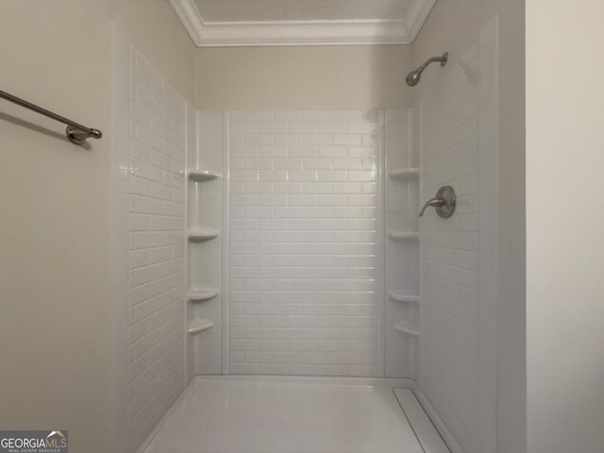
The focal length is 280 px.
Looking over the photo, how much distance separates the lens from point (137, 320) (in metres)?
1.06

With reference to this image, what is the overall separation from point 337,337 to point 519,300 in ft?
3.36

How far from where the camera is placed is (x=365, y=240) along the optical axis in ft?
5.22

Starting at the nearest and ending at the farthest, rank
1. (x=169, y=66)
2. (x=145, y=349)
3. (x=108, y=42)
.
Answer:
(x=108, y=42) < (x=145, y=349) < (x=169, y=66)

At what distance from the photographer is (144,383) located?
1.12 meters

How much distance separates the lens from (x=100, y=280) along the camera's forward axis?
0.87 m

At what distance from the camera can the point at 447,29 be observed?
117cm

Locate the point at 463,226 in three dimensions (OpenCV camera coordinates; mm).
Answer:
(586, -2, 1032)

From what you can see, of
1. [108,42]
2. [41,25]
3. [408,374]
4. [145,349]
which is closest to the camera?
[41,25]

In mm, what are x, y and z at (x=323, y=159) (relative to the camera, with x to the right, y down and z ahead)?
(119, -379, 1601)

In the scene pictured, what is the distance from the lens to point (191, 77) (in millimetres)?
1555

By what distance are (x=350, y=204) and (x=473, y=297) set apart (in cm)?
79

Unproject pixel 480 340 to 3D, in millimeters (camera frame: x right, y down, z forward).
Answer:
(579, 368, 922)

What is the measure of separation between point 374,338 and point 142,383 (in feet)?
3.70

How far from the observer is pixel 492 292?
0.86 meters

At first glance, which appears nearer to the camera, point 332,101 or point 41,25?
point 41,25

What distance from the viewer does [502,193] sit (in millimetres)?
816

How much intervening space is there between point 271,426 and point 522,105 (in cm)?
147

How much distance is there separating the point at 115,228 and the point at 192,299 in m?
0.71

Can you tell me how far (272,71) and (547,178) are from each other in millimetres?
1409

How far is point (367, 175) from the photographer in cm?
159

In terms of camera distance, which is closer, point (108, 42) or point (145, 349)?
point (108, 42)

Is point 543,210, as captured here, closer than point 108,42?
Yes
